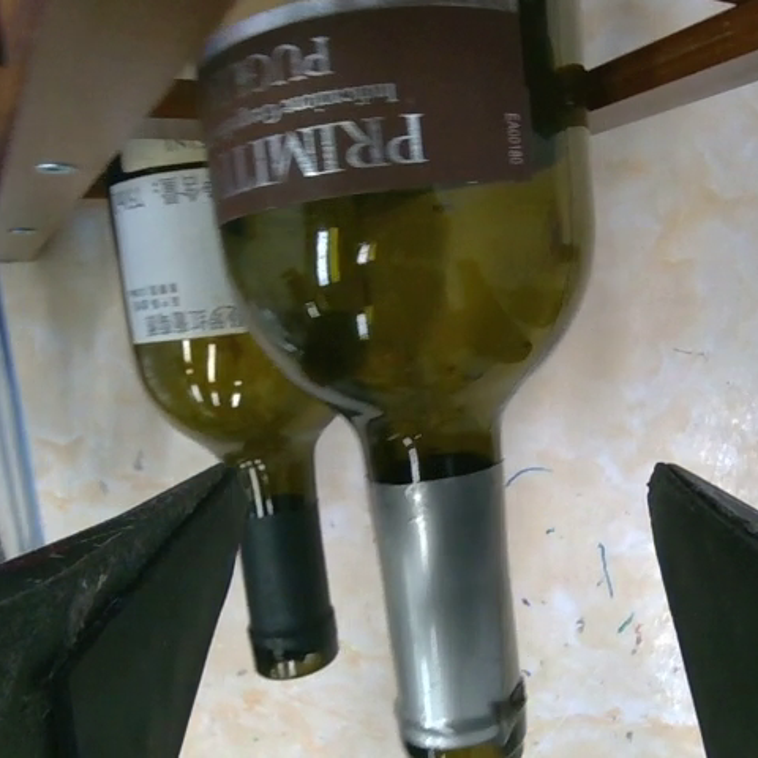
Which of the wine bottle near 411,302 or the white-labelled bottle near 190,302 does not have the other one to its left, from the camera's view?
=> the white-labelled bottle
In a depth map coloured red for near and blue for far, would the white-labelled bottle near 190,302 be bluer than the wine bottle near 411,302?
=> yes
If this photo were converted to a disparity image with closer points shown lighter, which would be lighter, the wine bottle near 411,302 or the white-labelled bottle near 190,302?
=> the wine bottle
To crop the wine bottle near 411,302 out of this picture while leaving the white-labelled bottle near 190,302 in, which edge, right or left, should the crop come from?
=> right
